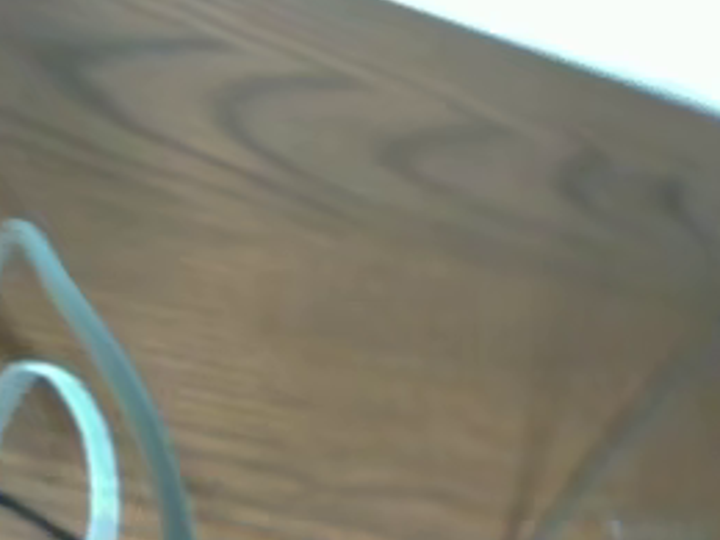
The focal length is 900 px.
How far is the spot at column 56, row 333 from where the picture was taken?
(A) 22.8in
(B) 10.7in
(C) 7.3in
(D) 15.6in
D
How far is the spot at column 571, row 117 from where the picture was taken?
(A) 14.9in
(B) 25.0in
B
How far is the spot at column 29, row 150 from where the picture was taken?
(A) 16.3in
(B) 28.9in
A
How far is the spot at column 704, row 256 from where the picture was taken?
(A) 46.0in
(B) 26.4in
B
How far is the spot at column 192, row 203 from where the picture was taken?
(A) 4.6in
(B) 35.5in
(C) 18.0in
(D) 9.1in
C
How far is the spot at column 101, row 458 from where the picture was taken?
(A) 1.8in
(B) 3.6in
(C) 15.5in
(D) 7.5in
C
